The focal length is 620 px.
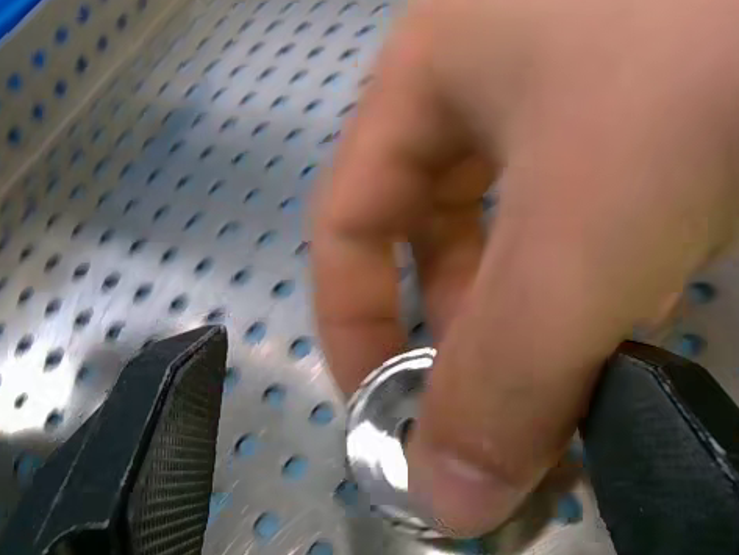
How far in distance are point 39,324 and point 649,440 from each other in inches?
7.46

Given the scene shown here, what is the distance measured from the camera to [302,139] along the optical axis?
0.219 metres

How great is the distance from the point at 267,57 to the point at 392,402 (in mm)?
183

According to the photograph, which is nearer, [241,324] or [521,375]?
[521,375]

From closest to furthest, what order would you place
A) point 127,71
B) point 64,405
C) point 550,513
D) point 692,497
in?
point 692,497
point 550,513
point 64,405
point 127,71

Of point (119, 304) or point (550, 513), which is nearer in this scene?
point (550, 513)

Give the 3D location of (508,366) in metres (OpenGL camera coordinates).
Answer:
(0.018, -0.012, -0.082)

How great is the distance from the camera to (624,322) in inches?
3.12

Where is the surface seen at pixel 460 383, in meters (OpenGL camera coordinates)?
(0.013, -0.015, -0.088)

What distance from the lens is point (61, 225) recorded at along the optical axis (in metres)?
0.225

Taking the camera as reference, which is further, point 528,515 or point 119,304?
point 119,304

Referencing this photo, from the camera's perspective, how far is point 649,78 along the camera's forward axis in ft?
0.219

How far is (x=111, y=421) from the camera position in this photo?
6.8 centimetres

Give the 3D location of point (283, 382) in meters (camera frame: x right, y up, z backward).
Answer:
(-0.023, -0.028, -0.162)

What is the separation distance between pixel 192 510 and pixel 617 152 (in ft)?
0.218

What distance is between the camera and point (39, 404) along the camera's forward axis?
17.9 centimetres

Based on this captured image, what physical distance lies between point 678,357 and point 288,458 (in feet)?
0.314

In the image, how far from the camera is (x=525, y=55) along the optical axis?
0.251ft

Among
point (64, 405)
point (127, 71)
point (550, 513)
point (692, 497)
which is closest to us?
point (692, 497)

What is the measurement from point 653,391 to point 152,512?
0.060 meters

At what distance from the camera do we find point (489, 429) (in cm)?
8.8

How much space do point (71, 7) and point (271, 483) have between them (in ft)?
0.741

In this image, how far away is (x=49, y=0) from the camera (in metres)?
0.246
